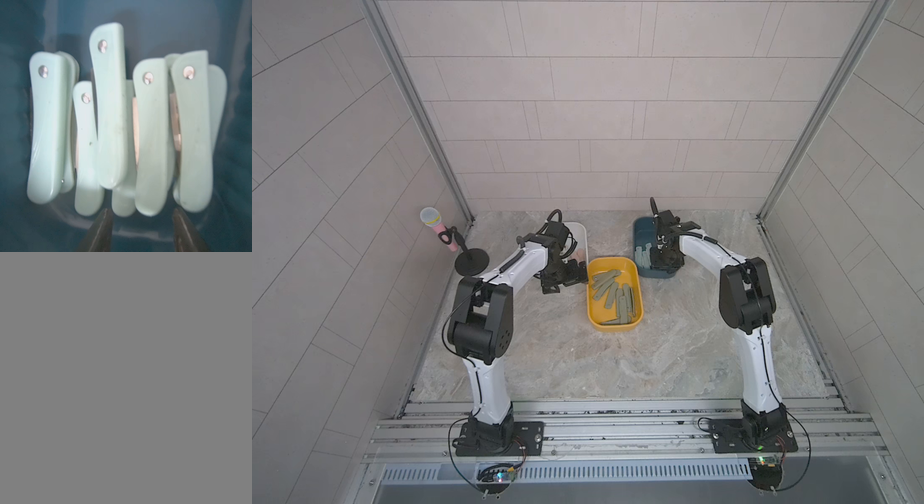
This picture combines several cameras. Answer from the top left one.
**The pale teal fruit knives at (112, 109): left or right of the hand?
A: right
B: left**
B: left

**How much distance separates the camera from the pale teal fruit knives at (112, 109)?
A: 4.5 cm
B: 17.7 cm
C: 8.9 cm**
C: 8.9 cm

